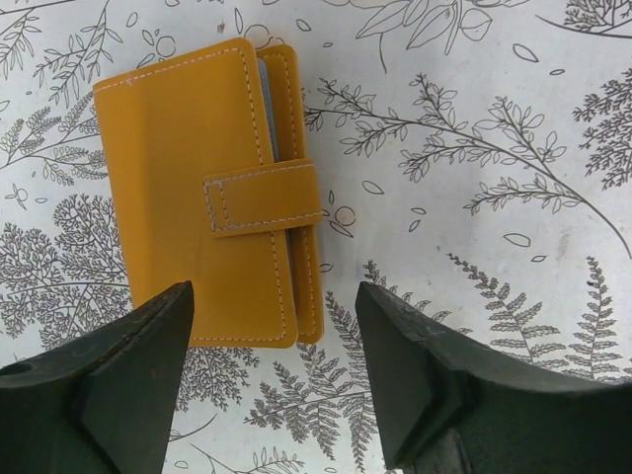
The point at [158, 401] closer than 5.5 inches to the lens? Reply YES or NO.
YES.
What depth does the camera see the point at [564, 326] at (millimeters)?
About 150 millimeters.
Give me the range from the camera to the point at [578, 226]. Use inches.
About 5.7 inches.
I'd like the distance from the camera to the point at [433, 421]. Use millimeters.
About 82 millimeters.
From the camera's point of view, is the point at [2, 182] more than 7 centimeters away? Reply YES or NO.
YES.
